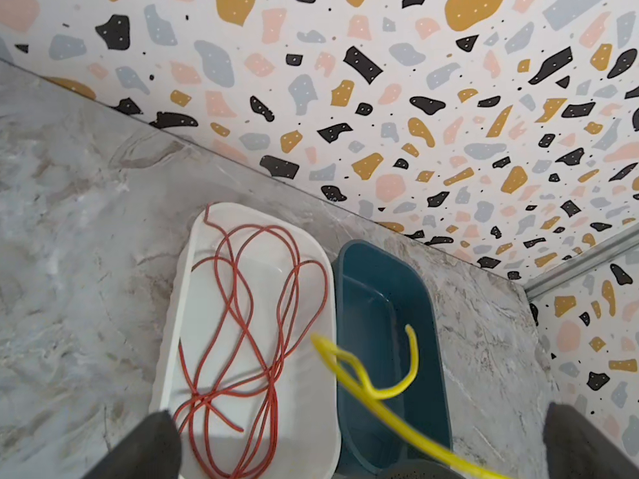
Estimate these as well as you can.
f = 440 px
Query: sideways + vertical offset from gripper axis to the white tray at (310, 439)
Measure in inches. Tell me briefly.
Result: The gripper should go 1.9 inches left and 11.5 inches down.
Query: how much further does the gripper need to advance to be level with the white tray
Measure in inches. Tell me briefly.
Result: 8.2 inches more.
